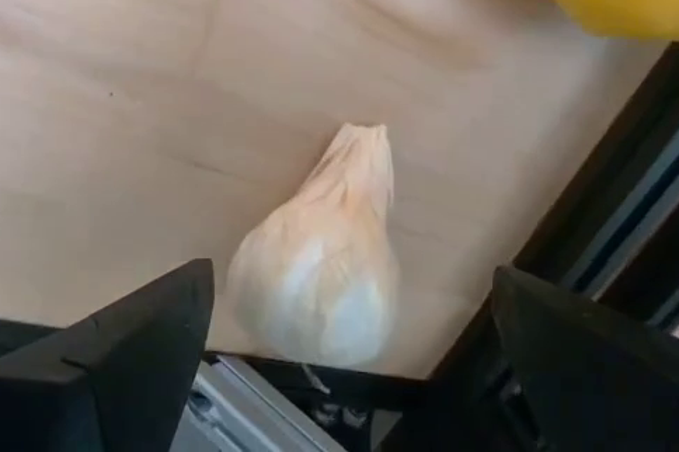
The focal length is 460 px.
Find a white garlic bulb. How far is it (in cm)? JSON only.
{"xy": [320, 263], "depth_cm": 11.0}
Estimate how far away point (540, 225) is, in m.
0.16
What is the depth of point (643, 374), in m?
0.06
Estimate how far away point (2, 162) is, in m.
0.11
